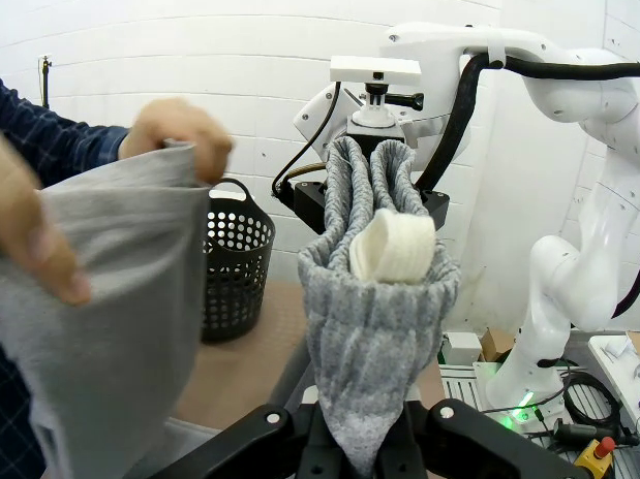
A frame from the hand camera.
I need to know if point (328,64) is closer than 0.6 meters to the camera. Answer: nope
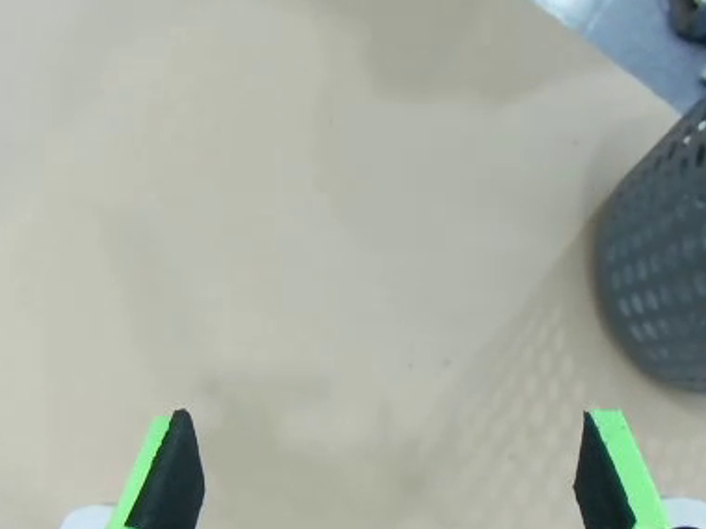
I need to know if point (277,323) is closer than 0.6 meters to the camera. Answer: yep
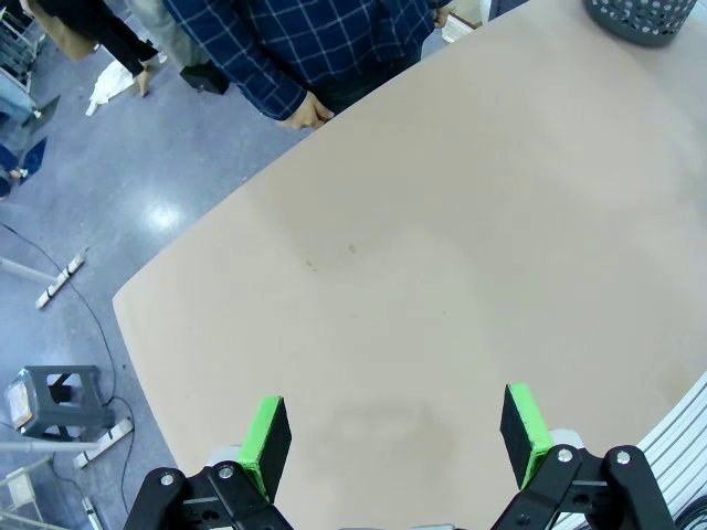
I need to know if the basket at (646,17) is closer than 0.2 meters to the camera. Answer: nope
